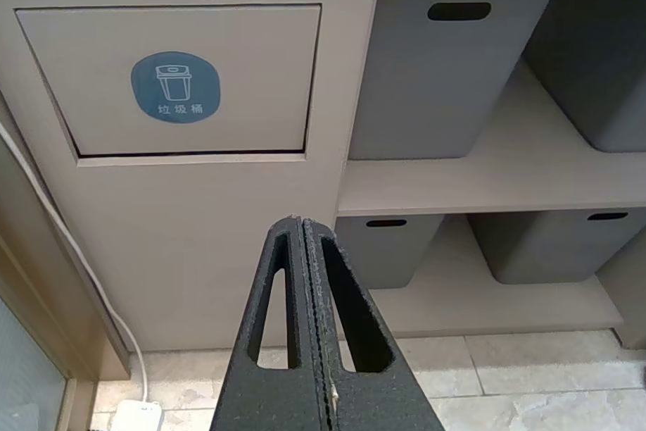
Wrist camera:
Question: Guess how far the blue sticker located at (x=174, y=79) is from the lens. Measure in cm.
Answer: roughly 51.2 cm

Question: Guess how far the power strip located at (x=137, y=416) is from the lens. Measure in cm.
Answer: roughly 92.0 cm

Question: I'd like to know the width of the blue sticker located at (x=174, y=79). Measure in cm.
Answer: roughly 9.8 cm

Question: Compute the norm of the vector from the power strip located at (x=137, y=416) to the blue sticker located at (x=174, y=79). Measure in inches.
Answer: roughly 26.9 in

